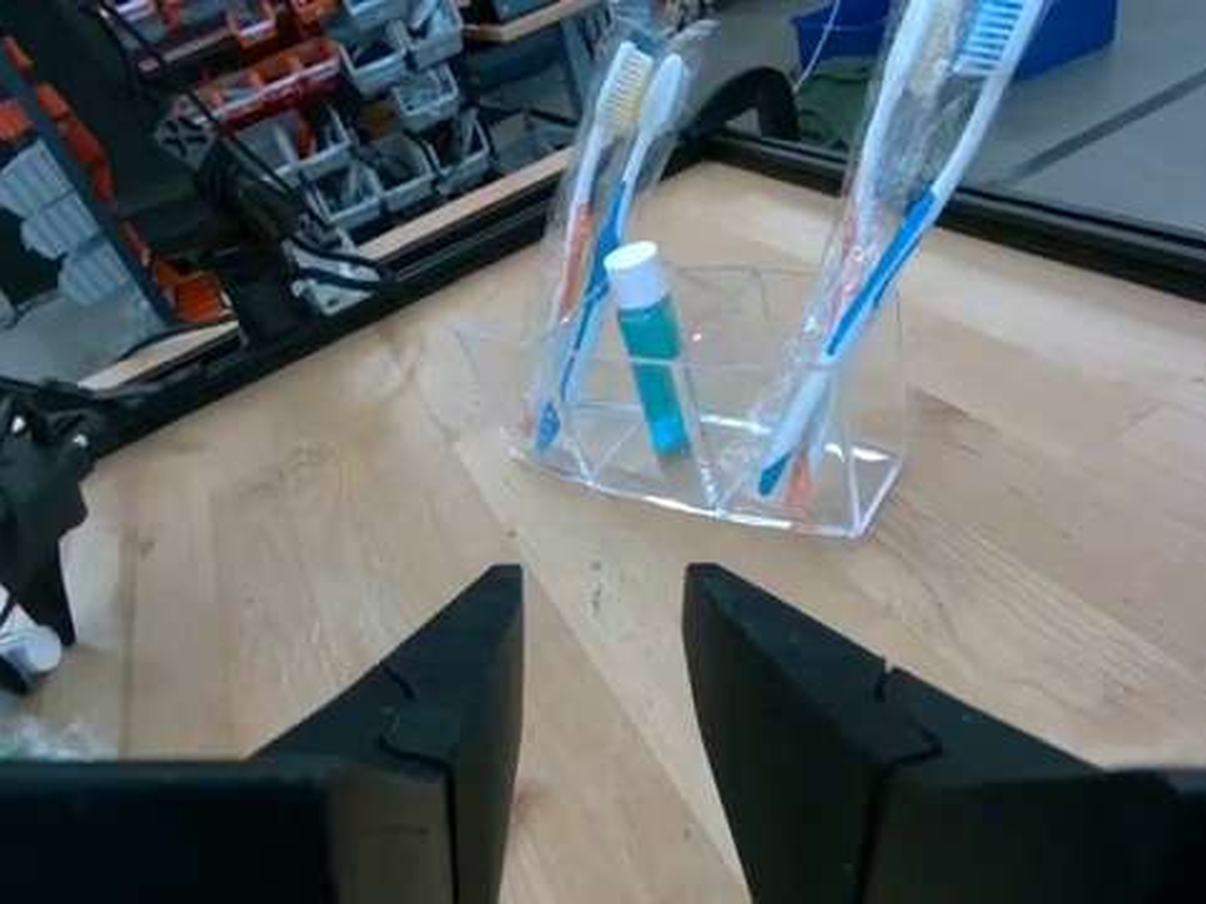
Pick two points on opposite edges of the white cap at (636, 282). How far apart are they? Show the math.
Physical size: about 2.7 cm
Edges: (627, 243), (643, 307)
Size in the image = sqrt((643 - 627)^2 + (307 - 243)^2) = 66 px
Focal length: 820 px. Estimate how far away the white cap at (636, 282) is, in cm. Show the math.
Depth = focal length * physical size / size in the image = 820 * 2.7 / 66 = 33.5 cm
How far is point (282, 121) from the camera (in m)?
2.079
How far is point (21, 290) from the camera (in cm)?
399.7
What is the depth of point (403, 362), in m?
0.553
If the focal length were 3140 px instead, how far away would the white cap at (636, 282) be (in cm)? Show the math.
Depth = focal length * physical size / size in the image = 3140 * 2.7 / 66 = 128.5 cm
